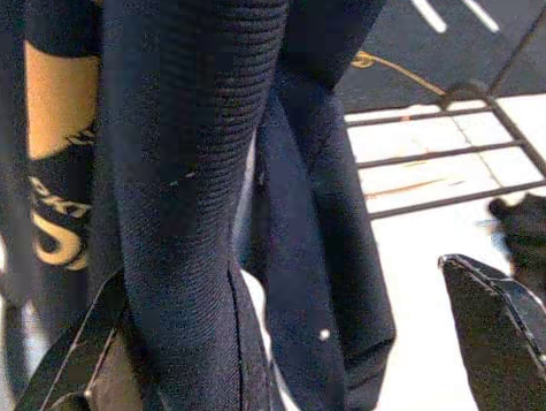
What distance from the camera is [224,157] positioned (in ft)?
0.222

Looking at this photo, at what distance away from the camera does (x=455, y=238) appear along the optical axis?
3.092 ft

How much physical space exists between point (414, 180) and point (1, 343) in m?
0.806

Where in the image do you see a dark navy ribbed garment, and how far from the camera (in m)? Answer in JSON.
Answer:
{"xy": [214, 113], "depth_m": 0.062}

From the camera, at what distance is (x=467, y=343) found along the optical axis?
0.100 metres

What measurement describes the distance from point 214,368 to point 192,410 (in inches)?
0.41

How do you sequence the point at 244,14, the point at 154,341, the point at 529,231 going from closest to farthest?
the point at 244,14
the point at 154,341
the point at 529,231

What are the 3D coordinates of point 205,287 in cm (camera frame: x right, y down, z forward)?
(-1.1, 1.3, 7.6)

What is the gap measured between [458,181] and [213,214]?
101.0 centimetres

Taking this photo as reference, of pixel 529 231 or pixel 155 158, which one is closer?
pixel 155 158

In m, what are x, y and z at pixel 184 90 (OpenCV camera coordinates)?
(-0.012, -0.015, 0.061)

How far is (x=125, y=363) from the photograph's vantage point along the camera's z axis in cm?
7.8

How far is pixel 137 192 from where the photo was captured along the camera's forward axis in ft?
0.238

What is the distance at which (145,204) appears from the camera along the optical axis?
0.073m

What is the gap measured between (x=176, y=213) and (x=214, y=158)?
0.012 m

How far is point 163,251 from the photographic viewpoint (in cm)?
7.3

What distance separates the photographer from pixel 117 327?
0.248 ft

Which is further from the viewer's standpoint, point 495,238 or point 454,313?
point 495,238
